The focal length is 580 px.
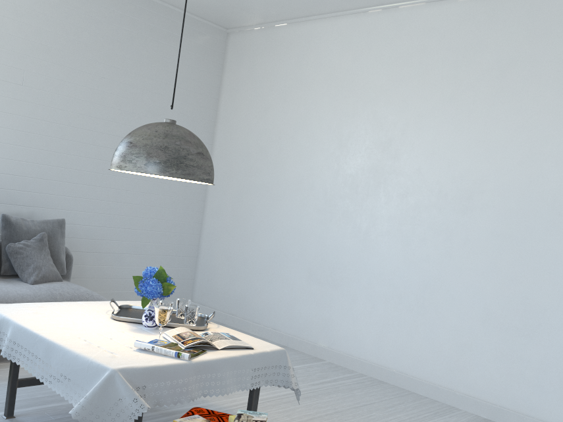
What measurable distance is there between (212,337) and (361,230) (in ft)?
9.72

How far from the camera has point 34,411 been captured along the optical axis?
12.1 feet

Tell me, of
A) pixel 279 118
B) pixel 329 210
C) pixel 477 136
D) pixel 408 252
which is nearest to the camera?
pixel 477 136

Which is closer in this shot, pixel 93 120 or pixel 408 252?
pixel 408 252

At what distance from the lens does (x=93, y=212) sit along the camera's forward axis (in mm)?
6502

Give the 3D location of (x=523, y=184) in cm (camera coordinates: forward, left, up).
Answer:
(488, -201, 22)

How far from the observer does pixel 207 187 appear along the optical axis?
25.0ft

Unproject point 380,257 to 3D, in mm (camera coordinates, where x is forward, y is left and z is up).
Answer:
(5744, -974, -462)

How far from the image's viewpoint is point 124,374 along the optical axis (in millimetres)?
2543

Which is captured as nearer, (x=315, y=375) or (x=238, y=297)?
(x=315, y=375)

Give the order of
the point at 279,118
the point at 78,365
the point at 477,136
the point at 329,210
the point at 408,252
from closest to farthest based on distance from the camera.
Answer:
1. the point at 78,365
2. the point at 477,136
3. the point at 408,252
4. the point at 329,210
5. the point at 279,118

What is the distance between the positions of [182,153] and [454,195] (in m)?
3.01

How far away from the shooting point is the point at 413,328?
17.8 feet

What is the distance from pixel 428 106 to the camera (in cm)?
555

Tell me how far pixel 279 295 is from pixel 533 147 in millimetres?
3116

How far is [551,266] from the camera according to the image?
4657 millimetres

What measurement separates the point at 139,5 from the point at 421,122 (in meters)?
3.44

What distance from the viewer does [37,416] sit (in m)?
3.61

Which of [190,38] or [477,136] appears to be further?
[190,38]

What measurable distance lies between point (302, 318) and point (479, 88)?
294 centimetres

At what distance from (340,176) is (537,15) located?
2.32 metres

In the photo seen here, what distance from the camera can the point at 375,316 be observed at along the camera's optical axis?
5715 millimetres

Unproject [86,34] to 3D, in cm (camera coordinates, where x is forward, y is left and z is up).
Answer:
(625, 206, 186)
